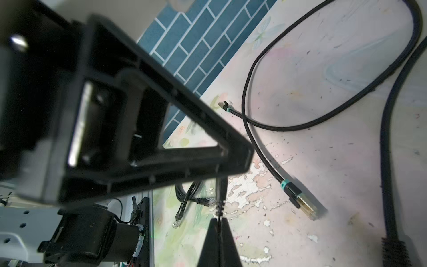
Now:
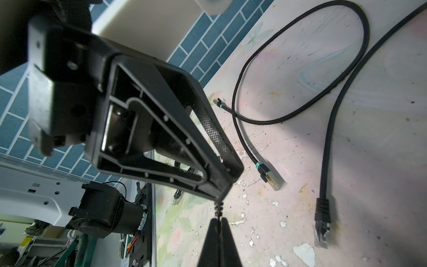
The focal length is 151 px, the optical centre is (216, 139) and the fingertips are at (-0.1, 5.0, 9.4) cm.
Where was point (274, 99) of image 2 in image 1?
[295, 100]
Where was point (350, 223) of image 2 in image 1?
out of view
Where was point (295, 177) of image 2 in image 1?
[338, 202]
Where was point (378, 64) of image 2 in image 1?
out of view
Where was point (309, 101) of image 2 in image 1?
[346, 101]
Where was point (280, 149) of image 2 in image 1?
[311, 163]
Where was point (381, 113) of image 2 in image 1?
out of view
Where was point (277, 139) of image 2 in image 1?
[305, 150]
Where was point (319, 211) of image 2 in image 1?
[391, 260]
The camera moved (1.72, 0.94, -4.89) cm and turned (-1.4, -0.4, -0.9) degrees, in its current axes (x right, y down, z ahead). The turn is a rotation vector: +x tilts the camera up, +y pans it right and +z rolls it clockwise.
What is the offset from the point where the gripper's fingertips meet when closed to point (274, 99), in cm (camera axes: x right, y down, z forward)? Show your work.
Same point in image 1: (295, 100)
Lens distortion: small
With the camera's turn undone = (295, 100) rotated by (1.4, 0.4, 0.9) degrees = (298, 97)
Parallax in x = 298 - 274 = 24 px
Pixels from centre = 298 - 216 = 82 px
Depth = (focal length * move right - pixels from centre * move ahead) / parallax = (151 * 1.72 - 82 * (-4.89)) / 24 = (259.72 - (-400.98)) / 24 = 660.7 / 24 = 27.5 cm
Right of the camera: about 10.5 cm
Down from the camera: about -6.9 cm
From the fingertips = (right, down, depth) - fingertips = (10.5, -6.9, 27.5) - (-0.1, 5.0, 9.4) = (10.6, -11.9, 18.1) cm
Is that point where the fingertips would close? no
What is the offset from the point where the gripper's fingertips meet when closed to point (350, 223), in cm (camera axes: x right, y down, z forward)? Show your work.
Same point in image 1: out of view, so can't triangulate
Estimated depth: about 14.4 cm
Right of the camera: about 12.8 cm
Down from the camera: about 7.5 cm
From the fingertips = (right, down, depth) - fingertips = (12.8, 7.5, 14.4) - (-0.1, 5.0, 9.4) = (12.9, 2.5, 5.0) cm
Is that point where the fingertips would close? no
